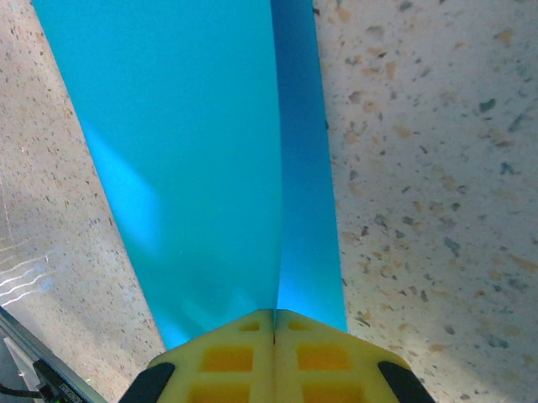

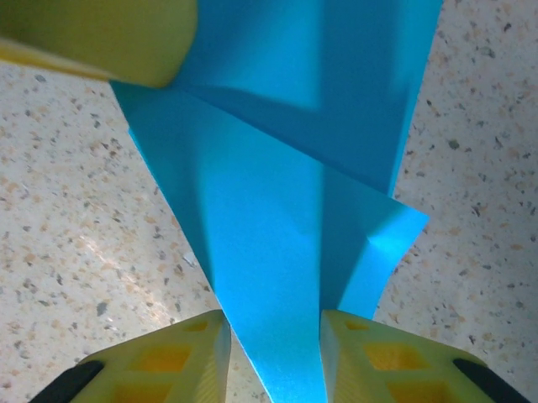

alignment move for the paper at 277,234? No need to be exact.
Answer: right by 0.00 metres and up by 0.02 metres
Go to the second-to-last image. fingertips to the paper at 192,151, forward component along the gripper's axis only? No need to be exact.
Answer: about 0.03 metres
